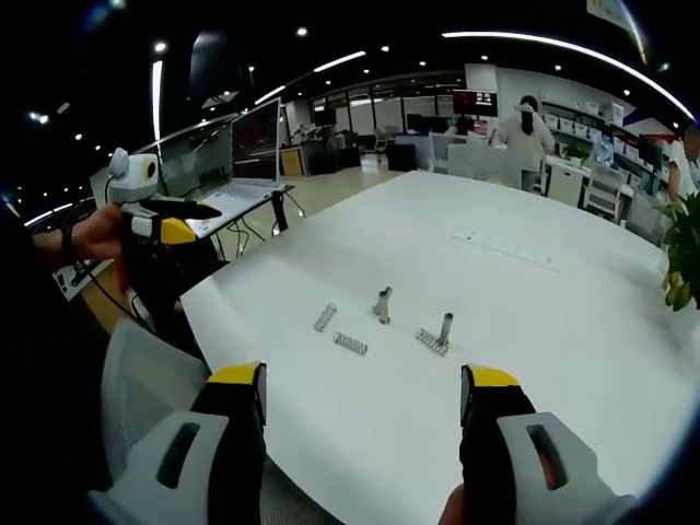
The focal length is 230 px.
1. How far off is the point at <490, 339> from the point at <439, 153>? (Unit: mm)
2370
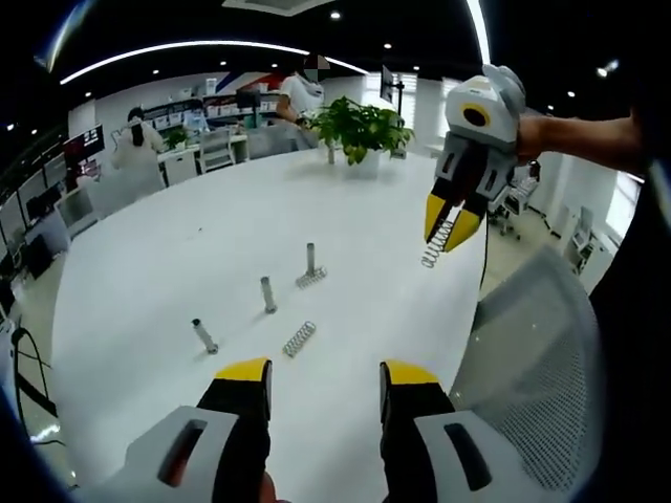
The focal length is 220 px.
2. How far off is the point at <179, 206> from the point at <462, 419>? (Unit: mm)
810
